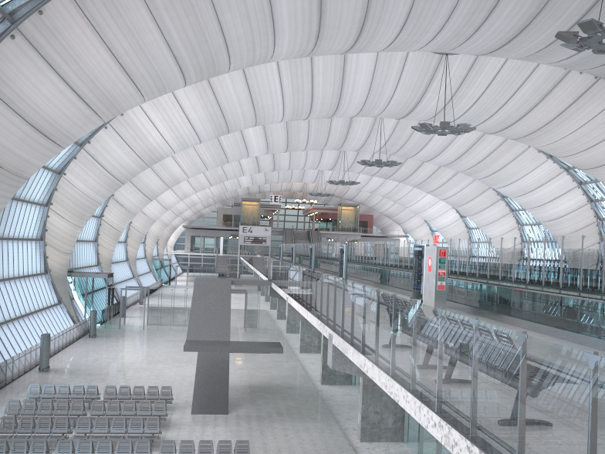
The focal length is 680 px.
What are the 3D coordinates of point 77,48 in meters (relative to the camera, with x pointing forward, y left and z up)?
(26.01, 8.37, 6.65)

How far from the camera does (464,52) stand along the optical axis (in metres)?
35.6

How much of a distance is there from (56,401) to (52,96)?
38.6 feet

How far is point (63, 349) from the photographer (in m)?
41.1

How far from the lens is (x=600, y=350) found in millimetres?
12025

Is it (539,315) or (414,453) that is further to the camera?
(414,453)

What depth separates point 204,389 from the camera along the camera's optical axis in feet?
92.6

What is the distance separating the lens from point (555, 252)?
17.4 m

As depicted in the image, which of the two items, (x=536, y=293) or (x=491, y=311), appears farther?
(x=491, y=311)

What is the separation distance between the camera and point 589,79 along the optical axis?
146 feet

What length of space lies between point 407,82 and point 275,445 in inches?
1172

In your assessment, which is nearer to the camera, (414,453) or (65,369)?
(414,453)

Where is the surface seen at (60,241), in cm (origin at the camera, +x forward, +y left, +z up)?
(4671, 1627, -98)

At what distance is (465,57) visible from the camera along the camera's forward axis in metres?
43.6

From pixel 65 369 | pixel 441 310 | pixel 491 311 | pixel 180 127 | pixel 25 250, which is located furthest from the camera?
pixel 180 127

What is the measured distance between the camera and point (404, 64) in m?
44.1

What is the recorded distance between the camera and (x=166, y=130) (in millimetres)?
45549

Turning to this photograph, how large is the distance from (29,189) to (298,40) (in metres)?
19.2

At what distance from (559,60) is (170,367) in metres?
26.0

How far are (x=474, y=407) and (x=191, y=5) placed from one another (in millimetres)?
23462

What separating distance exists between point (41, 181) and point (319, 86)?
18.4 meters

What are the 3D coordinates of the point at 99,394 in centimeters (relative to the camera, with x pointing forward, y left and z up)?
(2761, 815, -671)

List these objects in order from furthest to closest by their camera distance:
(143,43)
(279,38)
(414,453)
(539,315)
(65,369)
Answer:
(65,369)
(279,38)
(143,43)
(414,453)
(539,315)
